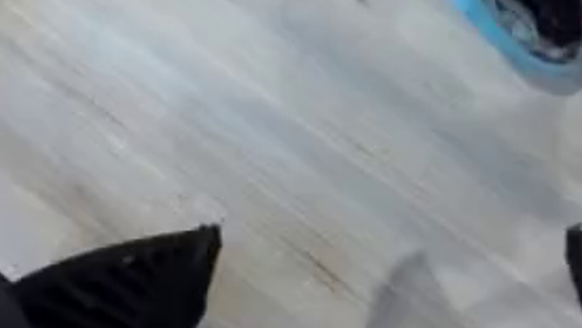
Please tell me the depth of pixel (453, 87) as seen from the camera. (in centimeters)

Close to 37.8 centimeters.

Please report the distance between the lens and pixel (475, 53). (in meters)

0.375 meters from the camera.

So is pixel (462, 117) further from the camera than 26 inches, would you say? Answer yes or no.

no

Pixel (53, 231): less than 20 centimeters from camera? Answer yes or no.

no

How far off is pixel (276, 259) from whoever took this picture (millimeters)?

About 406 millimeters.

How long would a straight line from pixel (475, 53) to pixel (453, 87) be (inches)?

Looks like 0.8 inches.

